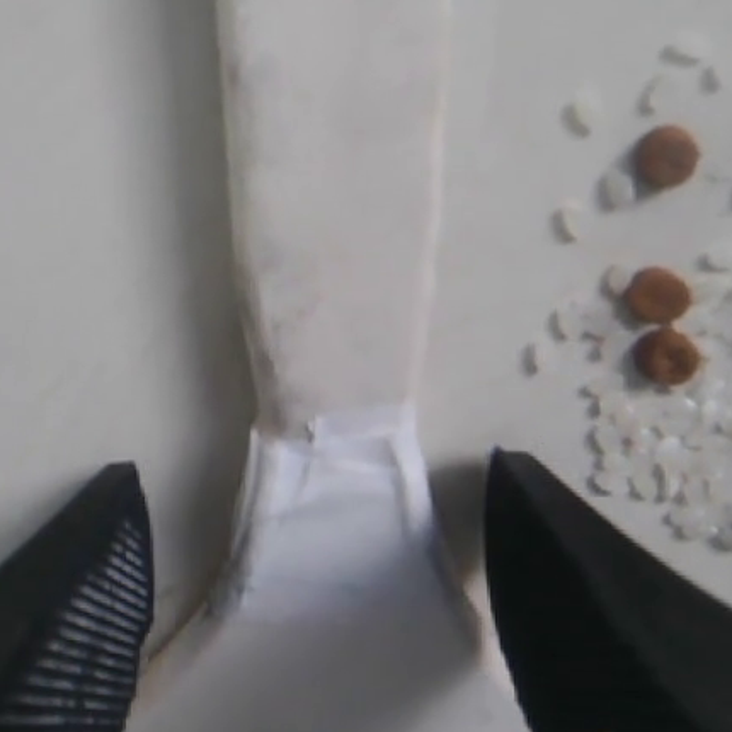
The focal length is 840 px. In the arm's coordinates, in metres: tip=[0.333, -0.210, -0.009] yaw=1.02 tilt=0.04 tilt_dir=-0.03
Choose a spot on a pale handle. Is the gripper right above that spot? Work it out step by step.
Pale handle: pixel (339, 181)
Where the gripper would land: (319, 519)
Offset right in the picture ≈ 0.002 m
Offset up in the picture ≈ 0.050 m
Picture right, in the arm's axes = (cos(yaw), sin(yaw)) = (cos(1.02), sin(1.02)) = (0.523, 0.852)
Picture up, in the arm's axes = (-sin(yaw), cos(yaw)) = (-0.852, 0.523)
Move = offset right × picture right + offset up × picture up = 0.002 × (0.523, 0.852) + 0.050 × (-0.852, 0.523) = (-0.042, 0.028) m
New position = tip + move = (0.333, -0.210) + (-0.042, 0.028) = (0.291, -0.182) m
Length of the move = √((-0.042)² + 0.028²) = 0.050 m
Lined up (within 0.02 m)? 0.050 ≥ 0.02, so no
